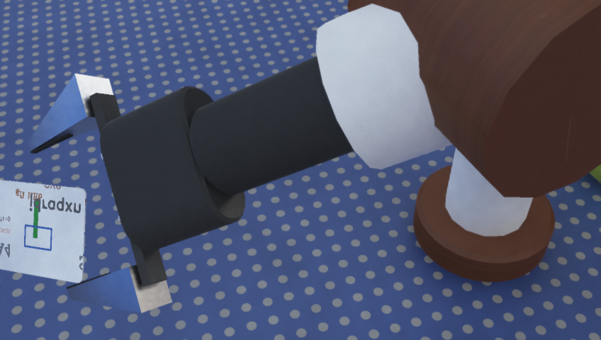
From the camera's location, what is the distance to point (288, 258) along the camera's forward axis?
0.59 metres

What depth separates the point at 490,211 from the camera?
0.54m

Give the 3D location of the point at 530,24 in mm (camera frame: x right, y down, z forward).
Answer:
(75, -47, 211)

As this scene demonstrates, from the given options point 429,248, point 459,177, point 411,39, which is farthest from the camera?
point 429,248

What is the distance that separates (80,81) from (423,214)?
33.5 cm

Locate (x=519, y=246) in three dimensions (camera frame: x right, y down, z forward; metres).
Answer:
(0.187, 0.065, 0.550)

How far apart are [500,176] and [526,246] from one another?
1.093ft

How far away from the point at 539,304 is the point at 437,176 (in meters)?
0.14

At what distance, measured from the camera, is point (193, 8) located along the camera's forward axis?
0.90 m

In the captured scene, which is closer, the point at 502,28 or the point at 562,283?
the point at 502,28

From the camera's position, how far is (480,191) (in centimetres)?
52.7

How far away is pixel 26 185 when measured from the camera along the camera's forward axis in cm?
38.2

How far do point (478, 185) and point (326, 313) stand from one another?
0.541ft

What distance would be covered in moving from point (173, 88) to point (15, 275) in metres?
0.29

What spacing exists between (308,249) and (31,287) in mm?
248

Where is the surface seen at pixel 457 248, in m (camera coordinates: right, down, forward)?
(0.134, 0.067, 0.550)

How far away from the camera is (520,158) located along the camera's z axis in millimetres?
242

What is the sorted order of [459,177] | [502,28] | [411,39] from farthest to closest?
[459,177]
[411,39]
[502,28]

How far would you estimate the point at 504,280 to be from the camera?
0.56 metres

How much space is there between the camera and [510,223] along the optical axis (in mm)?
550

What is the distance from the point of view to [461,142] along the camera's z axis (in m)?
0.24
